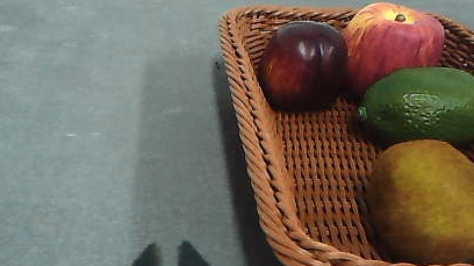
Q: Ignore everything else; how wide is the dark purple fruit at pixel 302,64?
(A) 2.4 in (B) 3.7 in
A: A
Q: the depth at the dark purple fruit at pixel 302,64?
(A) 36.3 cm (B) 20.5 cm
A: A
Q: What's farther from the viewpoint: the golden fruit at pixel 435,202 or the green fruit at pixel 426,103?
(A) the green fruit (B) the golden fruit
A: A
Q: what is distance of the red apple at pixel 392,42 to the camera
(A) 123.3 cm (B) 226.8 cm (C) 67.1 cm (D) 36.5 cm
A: D
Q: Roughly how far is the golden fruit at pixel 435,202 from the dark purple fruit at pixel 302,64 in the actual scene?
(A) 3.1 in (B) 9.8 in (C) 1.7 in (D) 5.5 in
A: D
